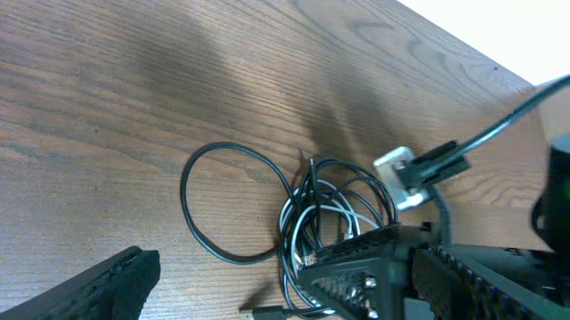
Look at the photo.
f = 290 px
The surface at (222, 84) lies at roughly 0.30 meters from the camera.
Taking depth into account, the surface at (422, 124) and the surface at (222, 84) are 0.34 meters apart.
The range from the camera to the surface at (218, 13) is 0.31 meters.
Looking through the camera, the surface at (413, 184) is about 0.18 meters away.
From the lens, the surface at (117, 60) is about 0.25 meters away.
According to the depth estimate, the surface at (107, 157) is 0.23 meters from the camera.
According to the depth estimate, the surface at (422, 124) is 0.47 meters from the camera.
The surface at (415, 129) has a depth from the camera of 0.45 meters.
